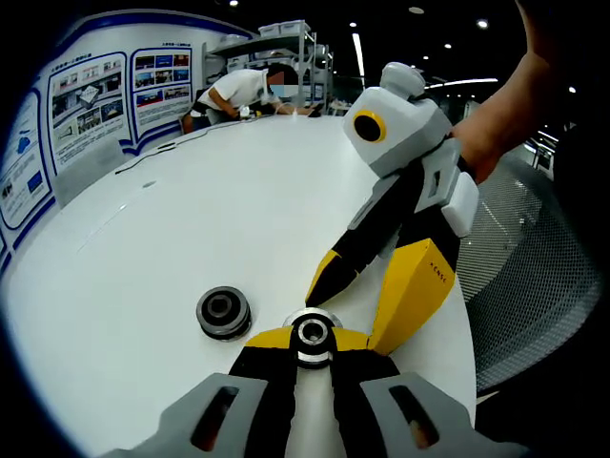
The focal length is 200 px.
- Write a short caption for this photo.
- Two grippers working over a white table
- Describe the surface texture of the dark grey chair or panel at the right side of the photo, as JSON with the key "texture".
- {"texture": "fine mesh"}
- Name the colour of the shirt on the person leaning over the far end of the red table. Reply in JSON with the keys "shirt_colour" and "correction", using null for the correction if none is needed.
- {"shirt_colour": "white", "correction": "The table is white, not red."}
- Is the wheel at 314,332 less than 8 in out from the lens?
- Yes.
